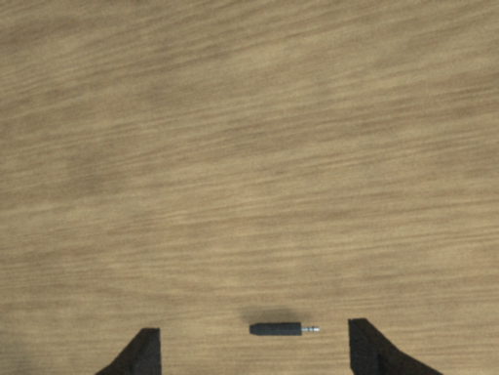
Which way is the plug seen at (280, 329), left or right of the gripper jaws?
right
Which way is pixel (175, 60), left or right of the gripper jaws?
left
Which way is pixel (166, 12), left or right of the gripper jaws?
left
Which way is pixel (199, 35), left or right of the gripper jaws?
left
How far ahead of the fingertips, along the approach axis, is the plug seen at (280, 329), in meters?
0.098 m
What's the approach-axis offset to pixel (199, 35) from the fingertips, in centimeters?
10.2 cm
